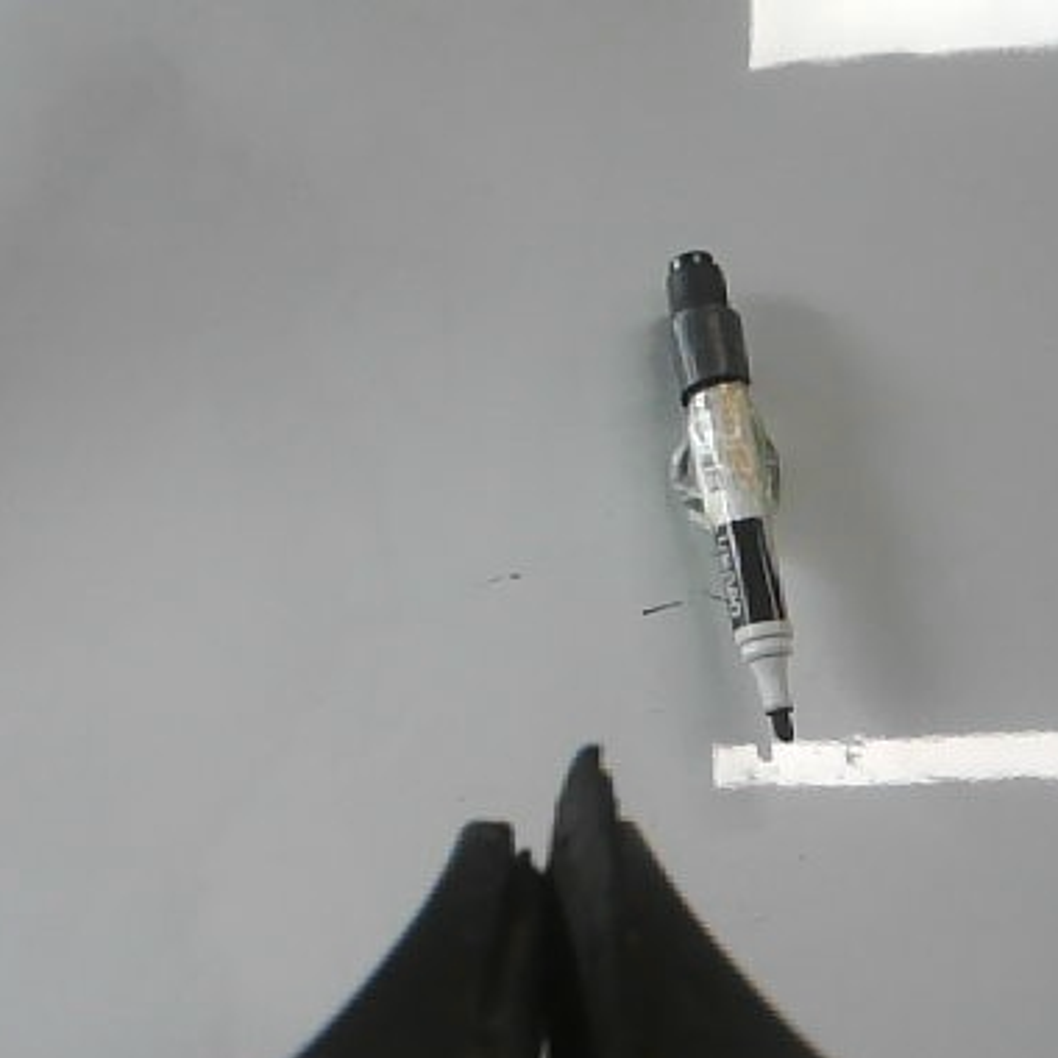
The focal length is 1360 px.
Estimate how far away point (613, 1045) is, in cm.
8.6
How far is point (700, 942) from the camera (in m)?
0.099
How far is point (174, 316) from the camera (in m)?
0.403
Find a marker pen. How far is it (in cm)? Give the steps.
Location: (725, 466)
Edge pixels: (706, 253), (740, 655)
Size in the image = sqrt((740 - 706)^2 + (655 - 253)^2) = 403 px
True size ≈ 11.3 cm
Distance = focal length * true size / size in the image = 1360 * 11.3 / 403 = 38.1 cm
